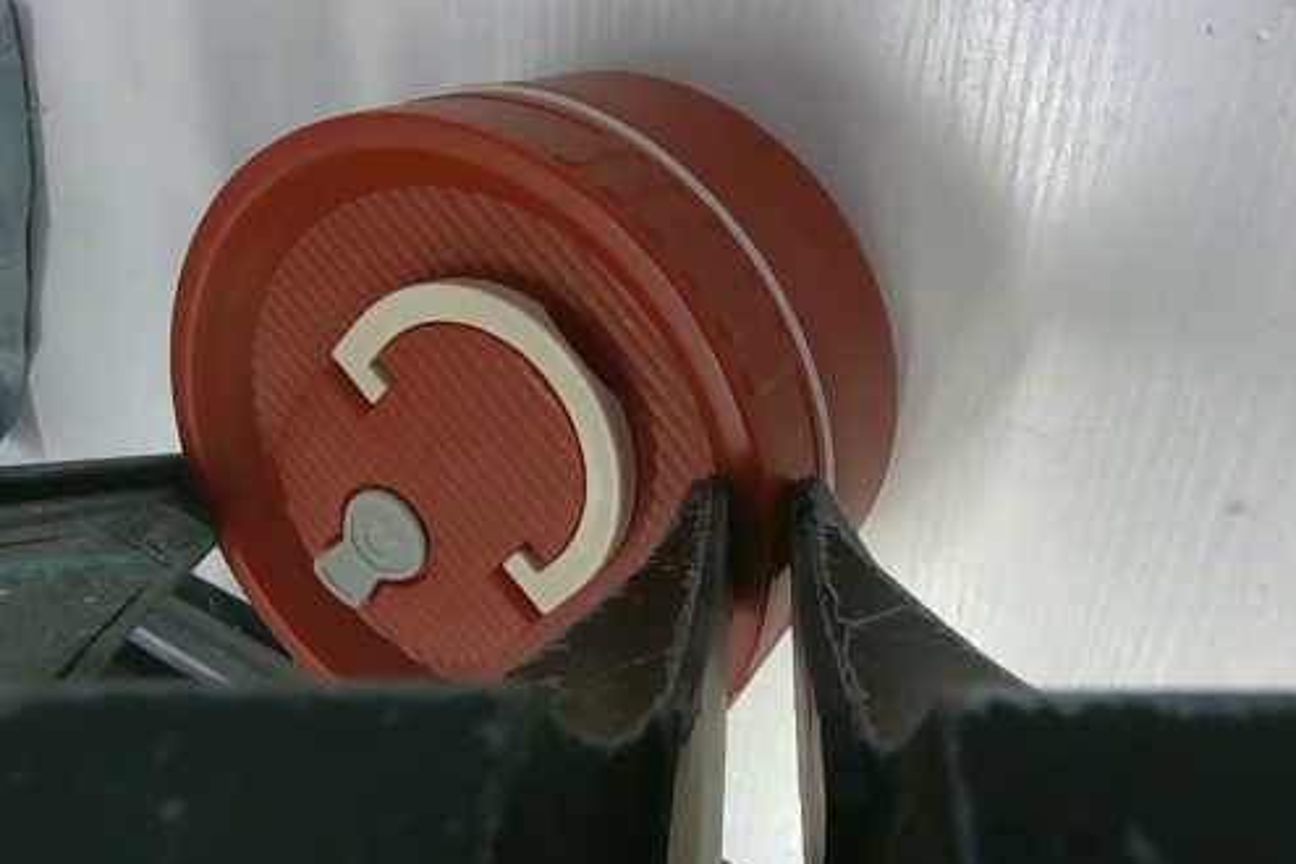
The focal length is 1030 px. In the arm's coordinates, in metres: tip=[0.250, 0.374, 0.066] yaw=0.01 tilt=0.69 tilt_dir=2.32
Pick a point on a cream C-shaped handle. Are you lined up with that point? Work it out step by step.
Cream C-shaped handle: at (464, 302)
Going straight down, the gripper lands at: (848, 418)
Error right in the picture ≈ -0.043 m
Error up in the picture ≈ 0.025 m
Picture right, in the arm's axes = (cos(yaw), sin(yaw)) = (cos(0.01), sin(0.01)) = (1.000, 0.010)
Picture up, in the arm's axes = (-sin(yaw), cos(yaw)) = (-0.010, 1.000)
Move = error right × picture right + error up × picture up = -0.043 × (1.000, 0.010) + 0.025 × (-0.010, 1.000) = (-0.043, 0.025) m
Goal = tip + move = (0.250, 0.374) + (-0.043, 0.025) = (0.207, 0.399) m
Length of the move = √((-0.043)² + 0.025²) = 0.050 m
Lined up (within 0.02 m)? 0.050 ≥ 0.02, so no
